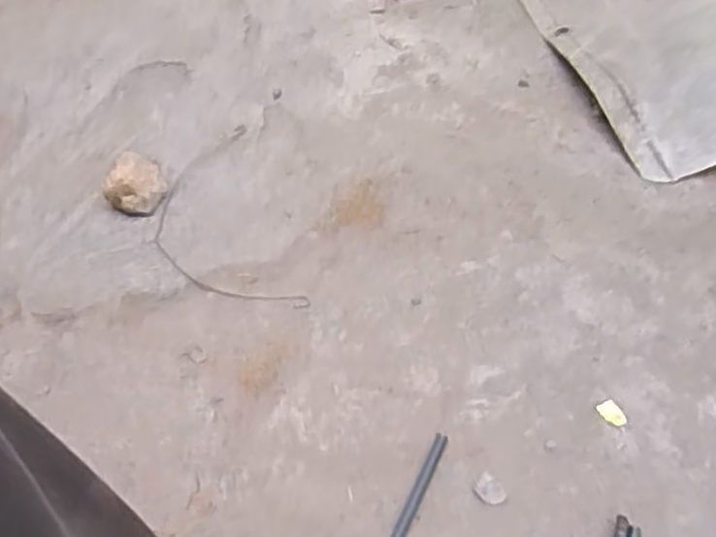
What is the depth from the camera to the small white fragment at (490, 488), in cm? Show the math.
Edge pixels: (479, 477), (503, 502)
Actual size parallel to the image plane ≈ 2.7 cm
Apparent size = √((503 - 479)² + (502 - 477)²) = 35 px
Focal length ≈ 710 px
Distance = focal length · actual size / apparent size = 710 · 2.7 / 35 = 54.8 cm
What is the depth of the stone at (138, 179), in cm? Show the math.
Edge pixels: (108, 172), (162, 198)
Actual size parallel to the image plane ≈ 6.7 cm
Apparent size = √((162 - 108)² + (198 - 172)²) = 60 px
Distance = focal length · actual size / apparent size = 710 · 6.7 / 60 = 79.3 cm
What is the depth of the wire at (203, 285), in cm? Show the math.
Edge pixels: (237, 126), (305, 308)
Actual size parallel to the image plane ≈ 21.2 cm
Apparent size = √((305 - 237)² + (308 - 126)²) = 194 px
Distance = focal length · actual size / apparent size = 710 · 21.2 / 194 = 77.6 cm
